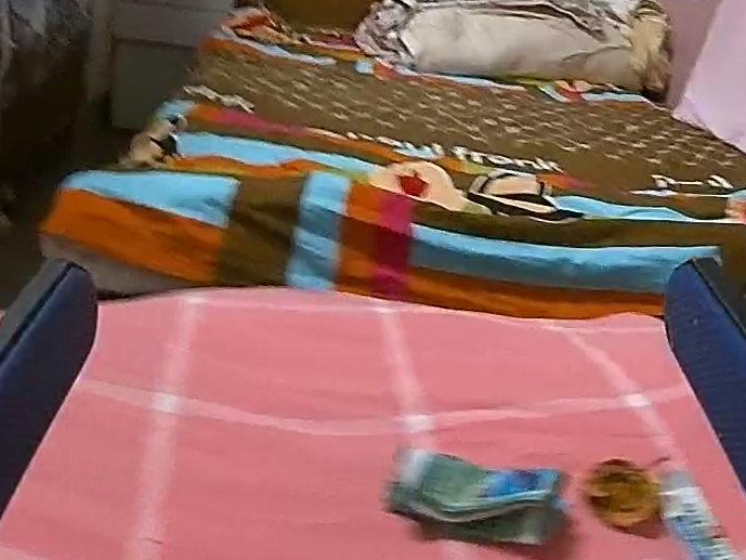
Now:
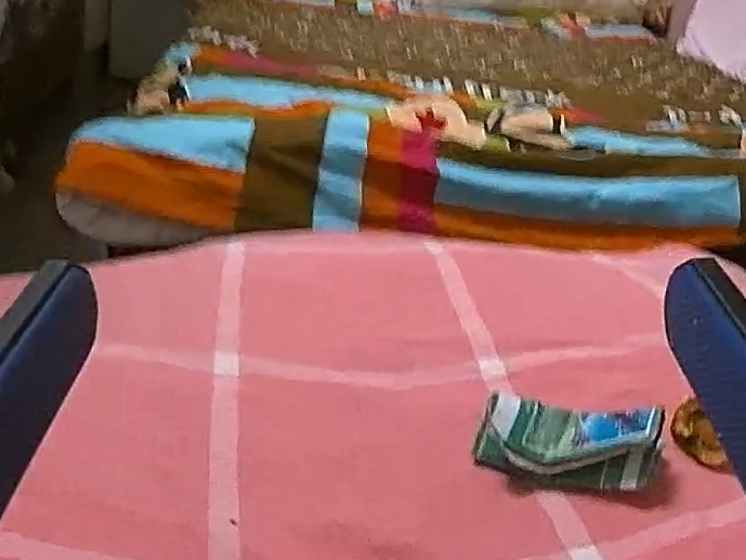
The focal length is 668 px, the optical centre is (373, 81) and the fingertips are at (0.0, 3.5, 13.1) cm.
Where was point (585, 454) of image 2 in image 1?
[486, 507]
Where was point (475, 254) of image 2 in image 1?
[421, 315]
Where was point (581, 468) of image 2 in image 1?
[483, 520]
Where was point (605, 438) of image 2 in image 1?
[506, 494]
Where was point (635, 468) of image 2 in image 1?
[536, 524]
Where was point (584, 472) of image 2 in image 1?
[486, 524]
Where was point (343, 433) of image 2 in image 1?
[266, 472]
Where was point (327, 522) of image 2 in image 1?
[239, 548]
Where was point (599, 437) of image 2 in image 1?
[501, 492]
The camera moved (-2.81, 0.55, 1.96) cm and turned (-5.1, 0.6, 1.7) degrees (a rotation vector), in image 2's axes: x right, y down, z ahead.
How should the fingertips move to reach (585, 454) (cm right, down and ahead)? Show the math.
Match in image 1: (486, 507)
Lens distortion: too large to triangulate
Estimated depth ≈ 18.1 cm
Right of the camera ≈ 6.8 cm
Down from the camera ≈ 11.9 cm
From the fingertips = (right, down, depth) − fingertips = (6.8, 11.9, 18.1) − (0.0, 3.5, 13.1) = (6.8, 8.4, 5.0) cm
Between the fingers? no
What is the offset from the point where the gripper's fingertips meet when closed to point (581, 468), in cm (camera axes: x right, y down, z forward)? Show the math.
Match in image 1: (483, 520)
Lens distortion: too large to triangulate
Estimated depth ≈ 18.6 cm
Right of the camera ≈ 6.9 cm
Down from the camera ≈ 12.8 cm
From the fingertips = (right, down, depth) − fingertips = (6.9, 12.8, 18.6) − (0.0, 3.5, 13.1) = (6.9, 9.3, 5.5) cm
Between the fingers? no
